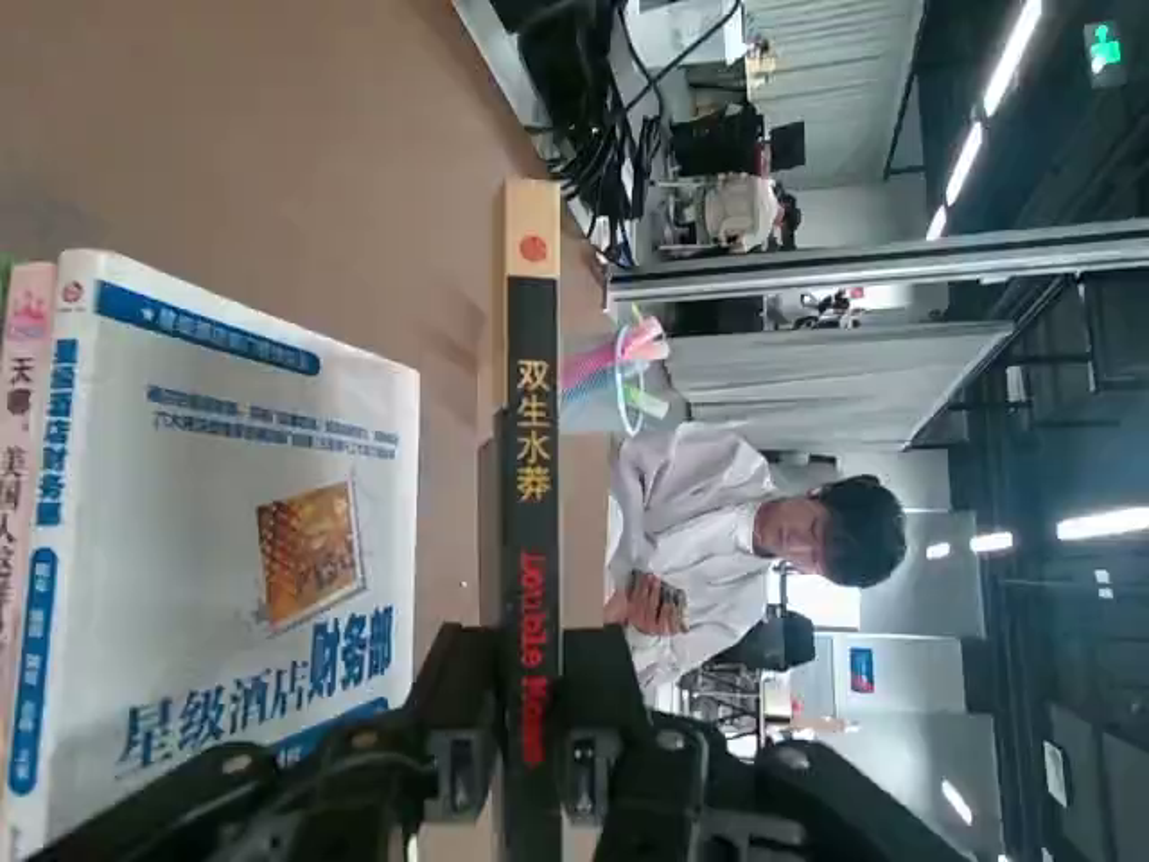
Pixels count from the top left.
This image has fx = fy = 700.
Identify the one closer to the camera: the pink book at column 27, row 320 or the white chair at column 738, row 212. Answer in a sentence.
Between the pink book at column 27, row 320 and the white chair at column 738, row 212, the one that comes first in depth is the pink book.
